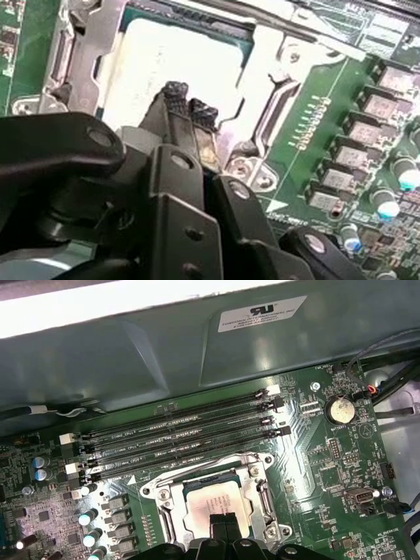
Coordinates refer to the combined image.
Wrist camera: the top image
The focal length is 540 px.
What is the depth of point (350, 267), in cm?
11.7
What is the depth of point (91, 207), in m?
0.109
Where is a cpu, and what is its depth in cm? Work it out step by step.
Position in the image: (159, 62)
Endpoints: (98, 77), (243, 56)
Size in pixels = √((243 − 98)² + (77 − 56)²) = 147 px
Actual size ≈ 4.8 cm
Distance = focal length × actual size / size in pixels = 540 × 4.8 / 147 = 17.6 cm
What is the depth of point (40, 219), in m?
0.107
